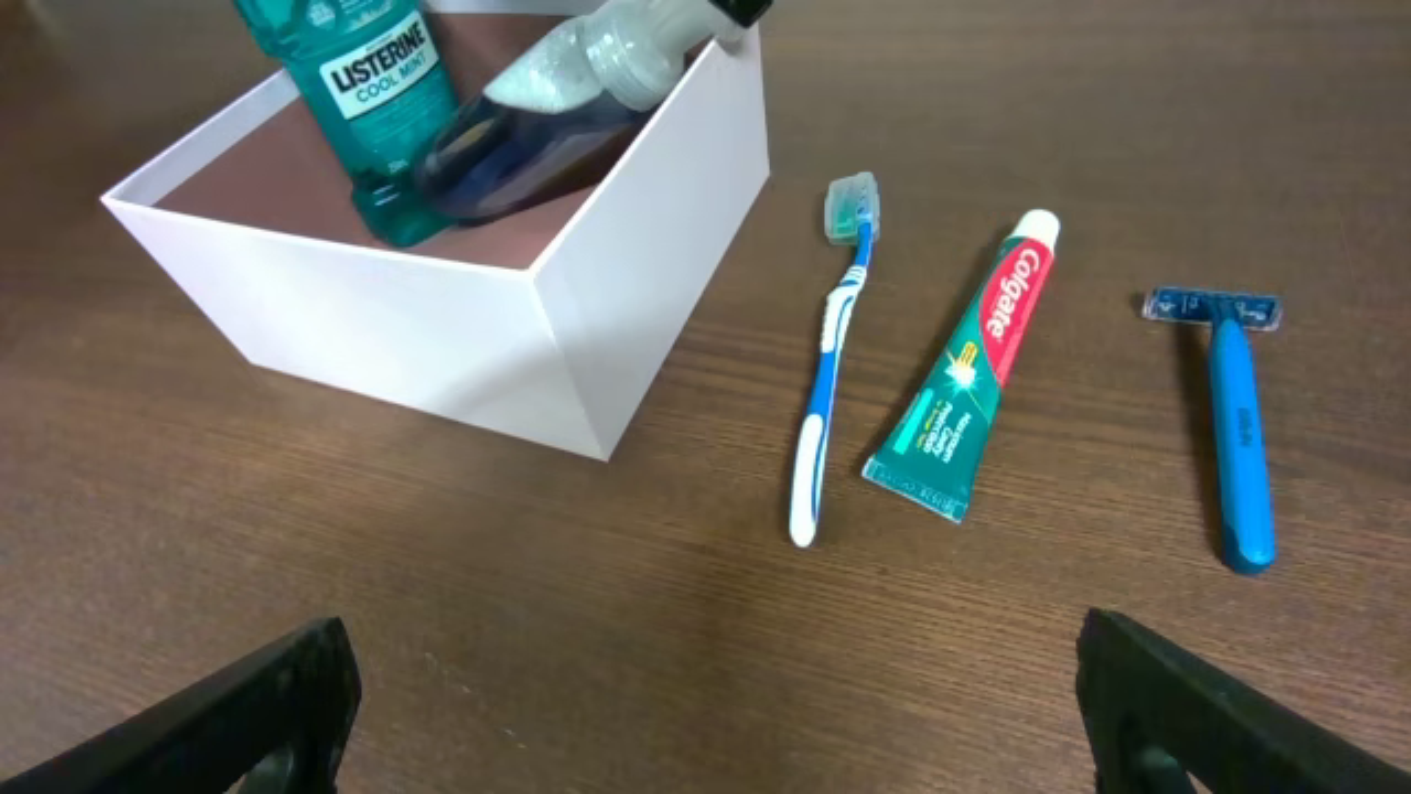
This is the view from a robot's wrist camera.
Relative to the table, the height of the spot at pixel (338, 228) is 15 mm.
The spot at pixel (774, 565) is 0 mm above the table.
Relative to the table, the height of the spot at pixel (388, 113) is 68 mm.
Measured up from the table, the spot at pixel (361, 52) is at 96 mm.
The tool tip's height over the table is 119 mm.
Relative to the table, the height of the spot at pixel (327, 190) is 34 mm.
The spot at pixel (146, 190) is 85 mm above the table.
